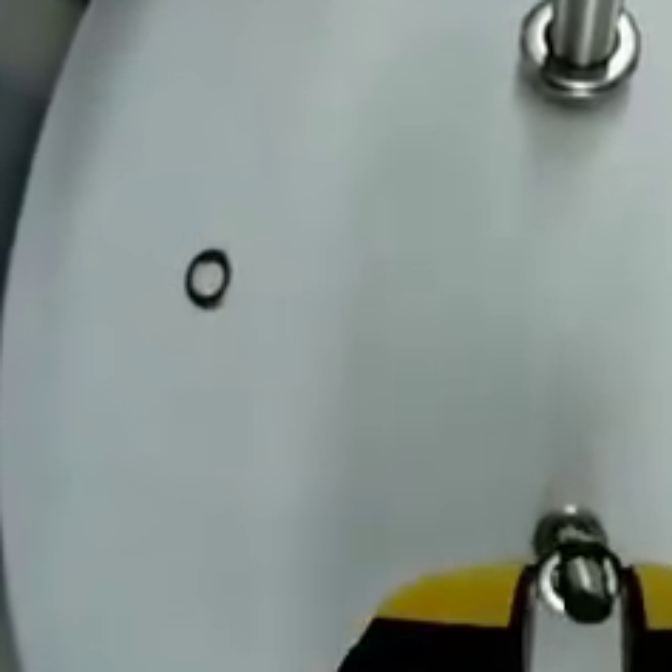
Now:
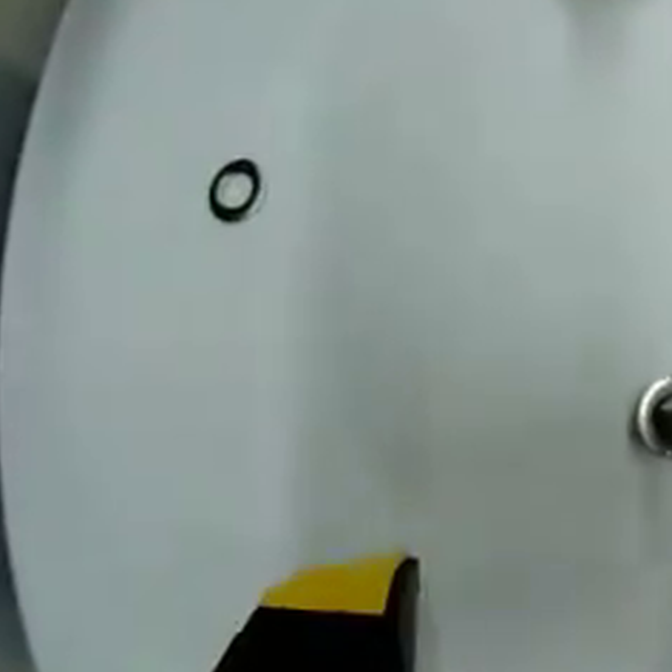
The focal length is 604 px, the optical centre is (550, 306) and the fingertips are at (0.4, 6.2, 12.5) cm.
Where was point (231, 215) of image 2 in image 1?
[204, 301]
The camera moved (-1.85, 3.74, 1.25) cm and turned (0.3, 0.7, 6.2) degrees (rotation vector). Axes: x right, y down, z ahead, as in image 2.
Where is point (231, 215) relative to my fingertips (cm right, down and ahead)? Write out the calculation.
Match in image 1: (204, 301)
Lens distortion: too large to triangulate
Depth ≈ 15.2 cm
Right of the camera ≈ -9.0 cm
Down from the camera ≈ -2.6 cm
Offset = (right, down, depth) − fingertips = (-9.0, -2.6, 15.2) − (0.4, 6.2, 12.5) = (-9.4, -8.8, 2.7) cm
Would the fingertips close on that exact spot? no
